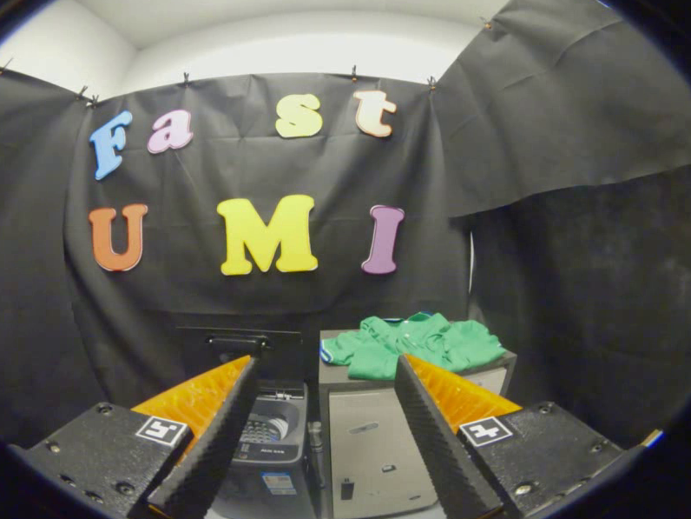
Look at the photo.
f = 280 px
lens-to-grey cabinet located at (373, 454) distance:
39 cm
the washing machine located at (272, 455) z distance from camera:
37 cm
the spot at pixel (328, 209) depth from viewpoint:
76 cm
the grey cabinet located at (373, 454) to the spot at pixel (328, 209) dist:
69 cm
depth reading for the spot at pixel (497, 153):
63 cm
